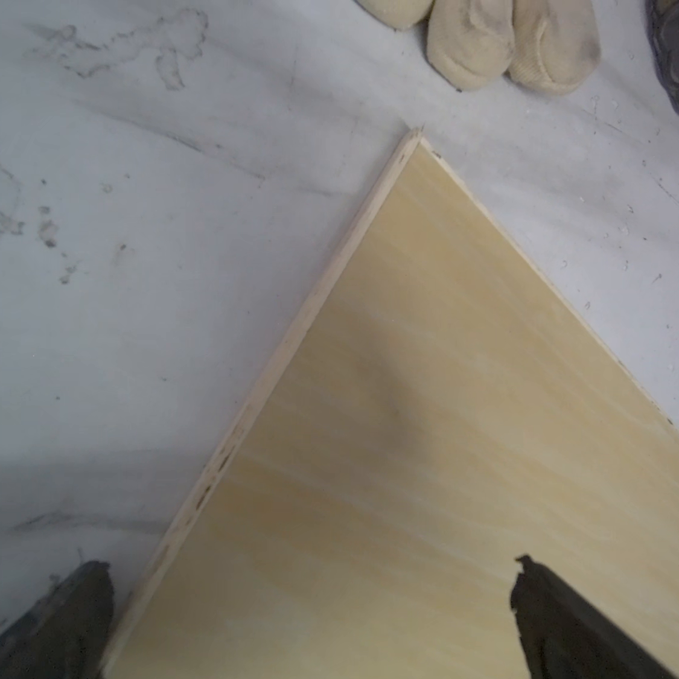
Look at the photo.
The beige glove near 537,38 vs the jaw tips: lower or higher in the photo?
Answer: higher
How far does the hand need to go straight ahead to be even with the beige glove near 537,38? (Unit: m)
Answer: roughly 0.111 meters
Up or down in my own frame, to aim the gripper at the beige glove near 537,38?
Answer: up
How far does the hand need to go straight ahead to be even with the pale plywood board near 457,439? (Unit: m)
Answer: roughly 0.049 meters
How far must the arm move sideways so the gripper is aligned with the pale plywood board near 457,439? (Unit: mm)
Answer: right: 46 millimeters
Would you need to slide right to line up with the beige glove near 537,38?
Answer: yes
